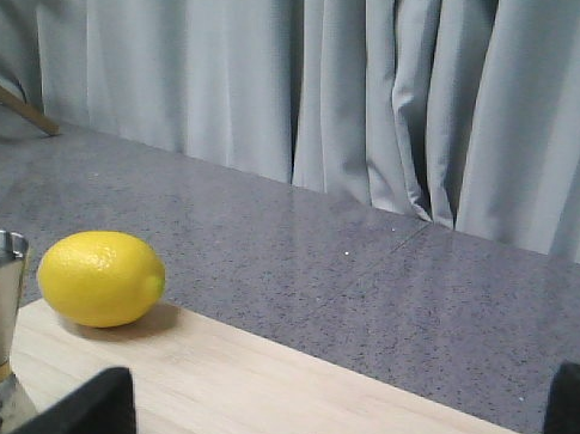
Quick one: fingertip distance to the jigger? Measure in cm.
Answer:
22.7
